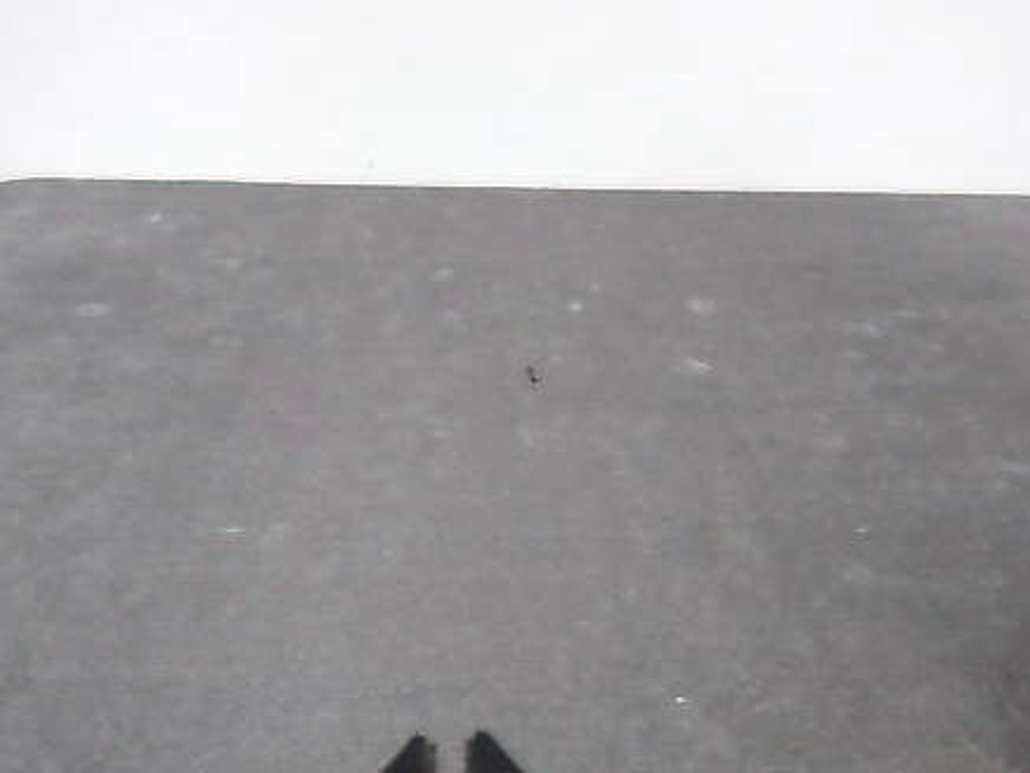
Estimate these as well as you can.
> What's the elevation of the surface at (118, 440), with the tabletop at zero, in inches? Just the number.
0.0
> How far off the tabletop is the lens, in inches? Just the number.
8.3
